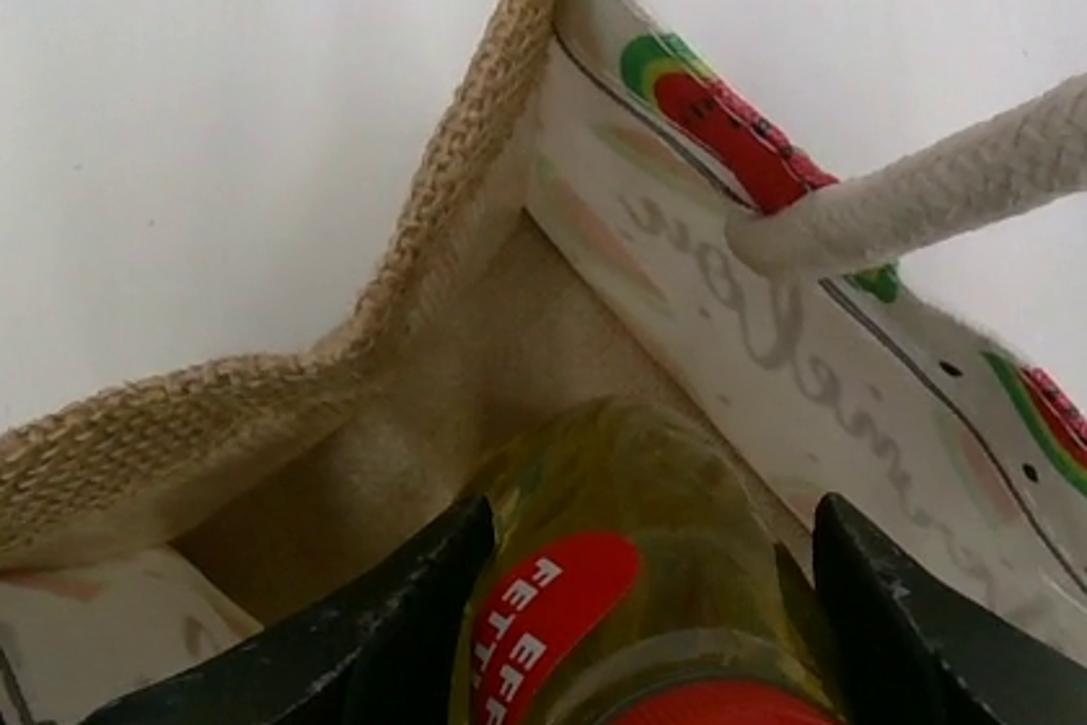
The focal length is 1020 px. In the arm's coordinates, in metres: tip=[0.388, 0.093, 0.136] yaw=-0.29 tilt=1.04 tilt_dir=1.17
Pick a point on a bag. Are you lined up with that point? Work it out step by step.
Bag: pixel (239, 431)
Spot straight below the gripper: (576, 523)
Error right in the picture ≈ -0.057 m
Error up in the picture ≈ 0.010 m
Picture right, in the arm's axes = (cos(yaw), sin(yaw)) = (cos(-0.29), sin(-0.29)) = (0.958, -0.286)
Picture up, in the arm's axes = (-sin(yaw), cos(yaw)) = (0.286, 0.958)
Move = error right × picture right + error up × picture up = -0.057 × (0.958, -0.286) + 0.010 × (0.286, 0.958) = (-0.052, 0.026) m
New position = tip + move = (0.388, 0.093) + (-0.052, 0.026) = (0.336, 0.119) m
Distance to move = √((-0.052)² + 0.026²) = 0.058 m
Lined up (within 0.02 m)? 0.058 ≥ 0.02, so no
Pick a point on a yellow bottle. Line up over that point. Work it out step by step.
Yellow bottle: pixel (630, 539)
Spot straight below the gripper: (576, 523)
Error right in the picture ≈ -0.008 m, after correcting for the viewing angle (in raw pixels, the point is right of the landing spot)
Error up in the picture ≈ -0.004 m
Picture right, in the arm's axes = (cos(yaw), sin(yaw)) = (cos(-0.29), sin(-0.29)) = (0.958, -0.286)
Picture up, in the arm's axes = (-sin(yaw), cos(yaw)) = (0.286, 0.958)
Move = error right × picture right + error up × picture up = -0.008 × (0.958, -0.286) + (-0.004) × (0.286, 0.958) = (-0.009, -0.002) m
New position = tip + move = (0.388, 0.093) + (-0.009, -0.002) = (0.379, 0.091) m
Distance to move = √((-0.009)² + (-0.002)²) = 0.009 m
Lined up before moving (within 0.02 m)? 0.009 < 0.02, so yes
